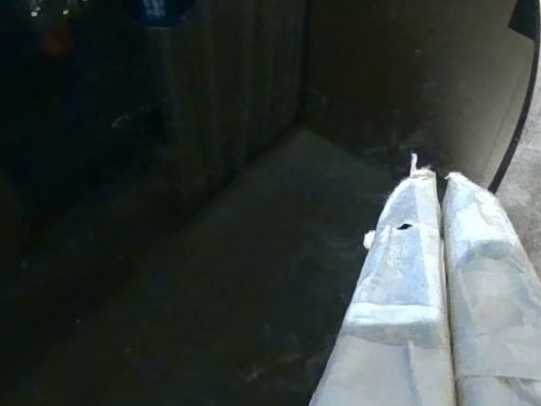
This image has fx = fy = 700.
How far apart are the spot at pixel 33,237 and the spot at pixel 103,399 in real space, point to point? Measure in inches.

Looks like 3.7 inches.

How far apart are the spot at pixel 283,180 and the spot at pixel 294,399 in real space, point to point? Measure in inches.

Looks like 4.9 inches.

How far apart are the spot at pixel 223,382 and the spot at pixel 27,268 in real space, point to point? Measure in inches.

Looks like 4.4 inches.

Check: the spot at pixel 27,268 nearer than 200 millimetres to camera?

No.

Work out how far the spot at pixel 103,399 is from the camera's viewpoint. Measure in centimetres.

Roughly 31.2 centimetres from the viewpoint.

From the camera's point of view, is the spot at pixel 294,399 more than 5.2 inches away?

Yes.

